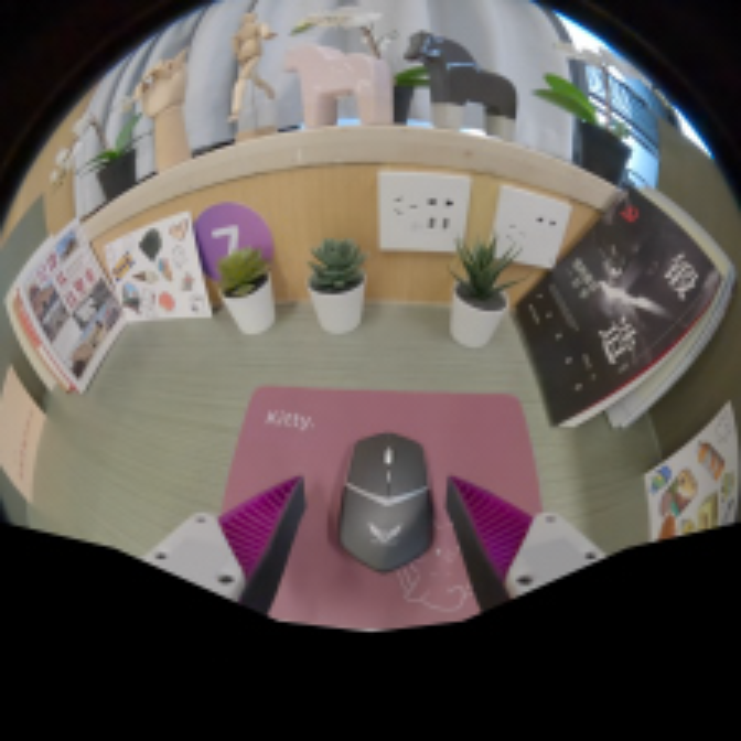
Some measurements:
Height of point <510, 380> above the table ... 0.0 in
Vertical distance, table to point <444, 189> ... 5.9 in
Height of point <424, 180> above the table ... 6.2 in
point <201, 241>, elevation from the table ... 4.1 in
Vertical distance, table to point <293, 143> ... 7.9 in
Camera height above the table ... 8.8 in
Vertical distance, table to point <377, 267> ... 2.0 in
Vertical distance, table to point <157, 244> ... 4.7 in
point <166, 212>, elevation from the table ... 6.2 in
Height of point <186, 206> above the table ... 6.1 in
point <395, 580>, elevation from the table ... 0.0 in
